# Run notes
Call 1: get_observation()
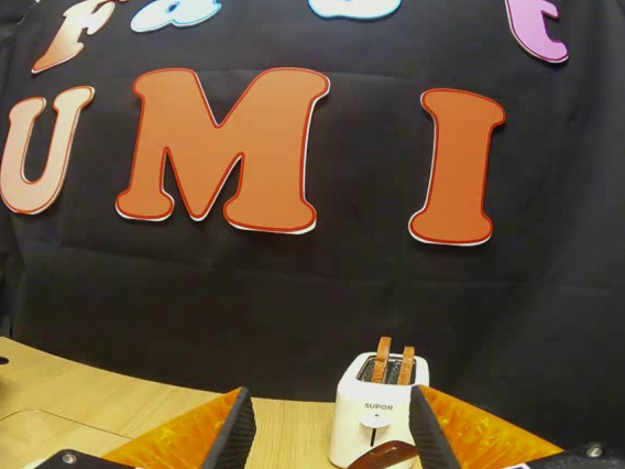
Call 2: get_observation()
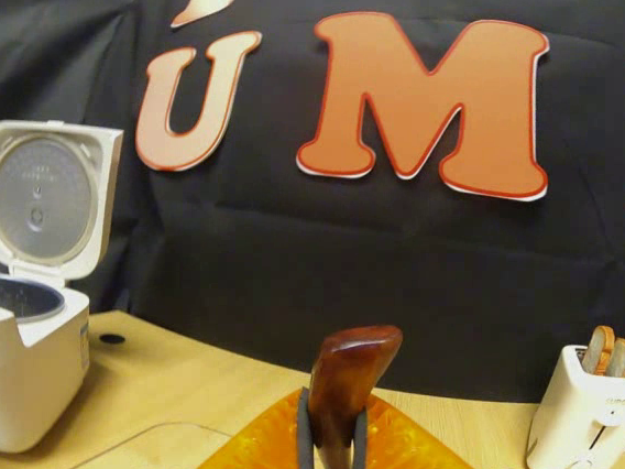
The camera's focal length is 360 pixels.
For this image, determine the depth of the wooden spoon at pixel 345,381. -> Approx. 3.9 inches
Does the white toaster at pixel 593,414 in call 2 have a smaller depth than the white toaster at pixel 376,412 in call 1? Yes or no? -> Yes
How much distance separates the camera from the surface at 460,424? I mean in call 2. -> Approx. 16.4 inches
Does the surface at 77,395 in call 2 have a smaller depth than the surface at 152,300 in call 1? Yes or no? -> Yes
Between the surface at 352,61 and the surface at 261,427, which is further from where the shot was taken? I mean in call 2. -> The surface at 352,61
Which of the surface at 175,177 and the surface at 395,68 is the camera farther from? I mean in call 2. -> The surface at 175,177
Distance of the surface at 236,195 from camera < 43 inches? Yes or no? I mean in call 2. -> Yes
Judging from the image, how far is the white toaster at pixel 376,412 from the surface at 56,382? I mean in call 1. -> Approx. 24.5 inches
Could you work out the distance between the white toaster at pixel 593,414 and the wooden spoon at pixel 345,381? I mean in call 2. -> Approx. 14.6 inches
